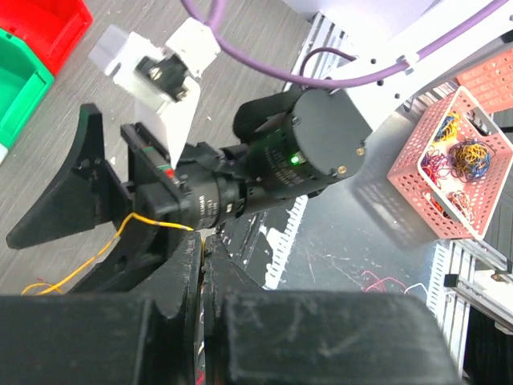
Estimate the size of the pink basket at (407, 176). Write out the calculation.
Real size: about 23.5 cm
Edge pixels: (418, 124), (493, 209)
Size in the image = sqrt((493 - 418)^2 + (209 - 124)^2) = 113 px
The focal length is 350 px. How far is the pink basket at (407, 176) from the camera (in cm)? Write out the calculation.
Distance from the camera = focal length * real size / size in the image = 350 * 23.5 / 113 = 72.8 cm
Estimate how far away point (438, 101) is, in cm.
81.6
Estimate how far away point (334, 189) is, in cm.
67.4
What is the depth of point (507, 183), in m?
2.34
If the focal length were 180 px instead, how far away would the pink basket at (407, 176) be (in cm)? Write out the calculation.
Distance from the camera = focal length * real size / size in the image = 180 * 23.5 / 113 = 37.4 cm
